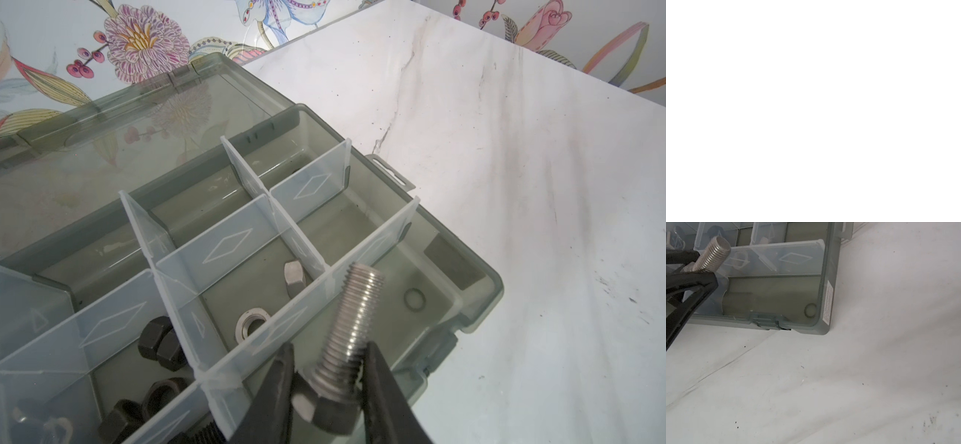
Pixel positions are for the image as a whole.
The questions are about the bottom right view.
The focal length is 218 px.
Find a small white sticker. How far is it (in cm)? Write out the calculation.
Pixel: (828, 293)
Opposite edges: (825, 322), (830, 283)
Apparent span = √((830 - 825)² + (322 - 283)²) = 39 px
True span ≈ 3.3 cm
Distance from the camera = focal length × true span / apparent span = 218 × 3.3 / 39 = 18.4 cm
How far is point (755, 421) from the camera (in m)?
0.236
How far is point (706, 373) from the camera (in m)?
0.273
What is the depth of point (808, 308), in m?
0.235
